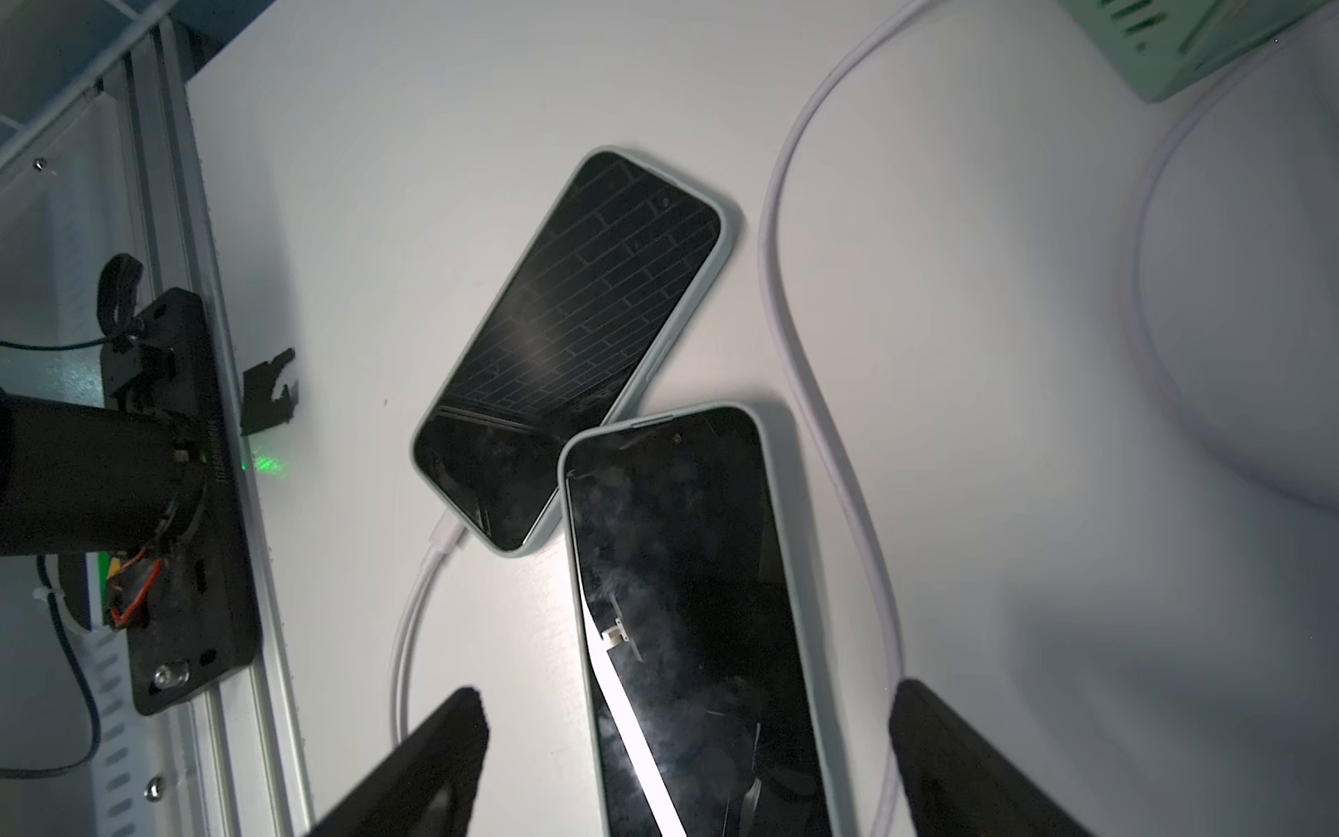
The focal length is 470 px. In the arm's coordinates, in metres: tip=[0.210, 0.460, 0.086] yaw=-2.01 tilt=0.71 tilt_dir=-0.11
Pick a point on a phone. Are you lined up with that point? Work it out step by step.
Phone: pixel (625, 257)
Going straight down, the gripper lands at: (729, 637)
Offset right in the picture ≈ -0.039 m
Offset up in the picture ≈ 0.130 m
Picture right, in the arm's axes = (cos(yaw), sin(yaw)) = (cos(-2.01), sin(-2.01)) = (-0.425, -0.905)
Picture up, in the arm's axes = (-sin(yaw), cos(yaw)) = (0.905, -0.425)
Move = offset right * picture right + offset up * picture up = -0.039 * (-0.425, -0.905) + 0.130 * (0.905, -0.425) = (0.134, -0.020) m
New position = tip + move = (0.210, 0.460) + (0.134, -0.020) = (0.344, 0.440) m
Length of the move = sqrt(0.134^2 + (-0.020)^2) = 0.135 m
Lined up (within 0.02 m)? 0.135 >= 0.02, so no
